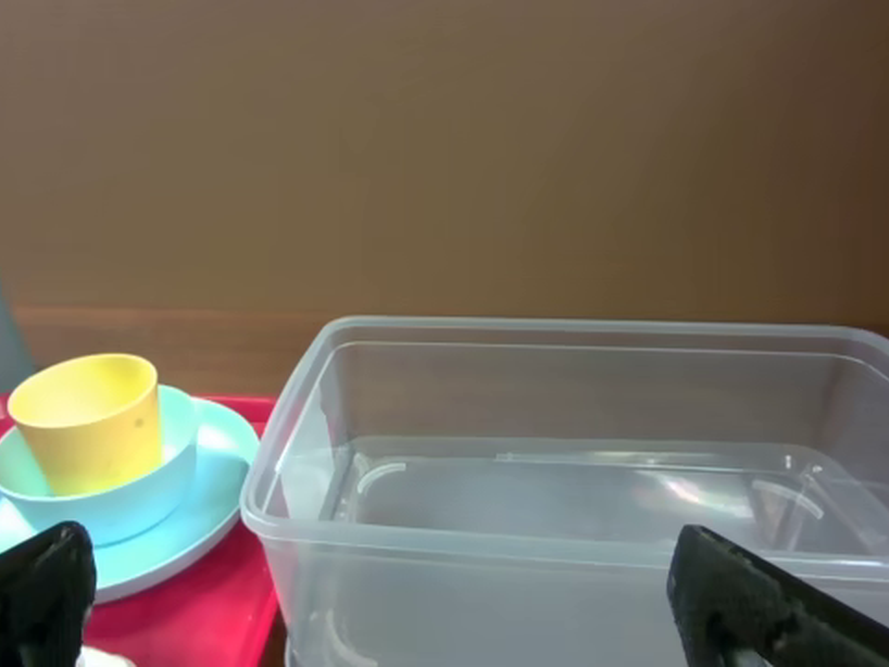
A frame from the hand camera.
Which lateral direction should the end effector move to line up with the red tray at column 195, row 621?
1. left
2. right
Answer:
1.
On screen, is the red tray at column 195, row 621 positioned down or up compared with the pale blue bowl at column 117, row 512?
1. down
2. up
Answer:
1.
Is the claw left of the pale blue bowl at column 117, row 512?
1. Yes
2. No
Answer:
2.
